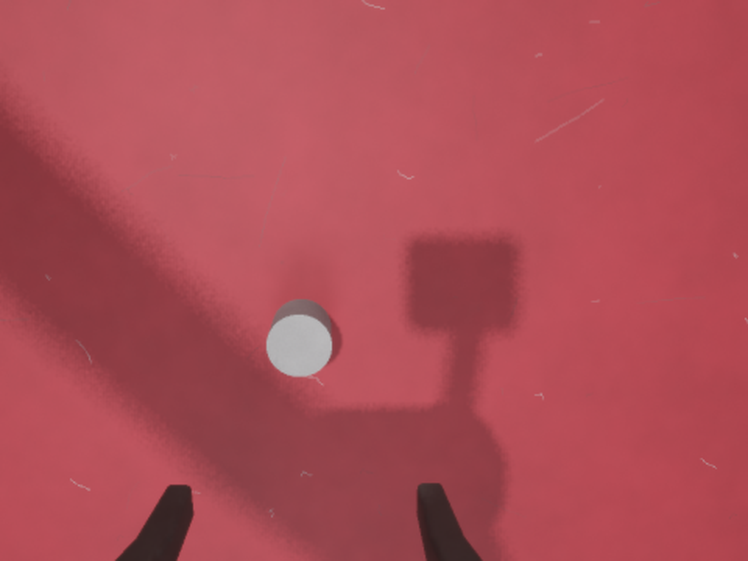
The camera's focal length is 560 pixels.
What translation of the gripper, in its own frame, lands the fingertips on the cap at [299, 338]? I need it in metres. 0.007 m left, 0.008 m up, 0.096 m forward.
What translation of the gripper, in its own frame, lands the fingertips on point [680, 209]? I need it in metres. 0.168 m right, 0.059 m up, 0.129 m forward.
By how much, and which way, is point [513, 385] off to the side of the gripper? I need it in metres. 0.097 m right.
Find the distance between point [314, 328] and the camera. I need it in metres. 0.241 m.
